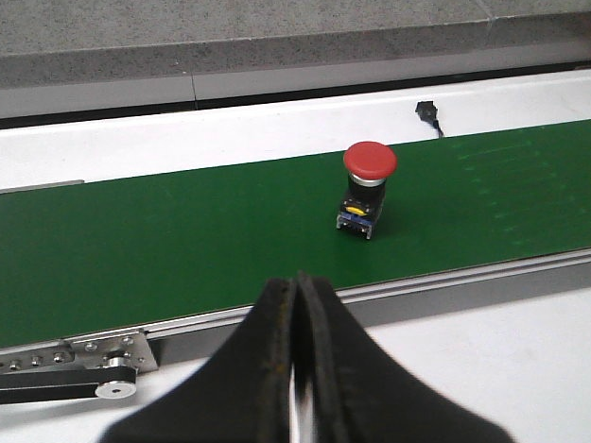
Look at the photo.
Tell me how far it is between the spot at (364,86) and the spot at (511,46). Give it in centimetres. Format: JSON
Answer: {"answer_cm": 19.6}
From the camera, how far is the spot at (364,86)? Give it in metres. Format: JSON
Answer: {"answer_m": 0.619}
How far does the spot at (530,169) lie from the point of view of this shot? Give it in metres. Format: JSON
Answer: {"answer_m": 0.434}
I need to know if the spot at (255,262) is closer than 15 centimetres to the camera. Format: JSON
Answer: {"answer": false}
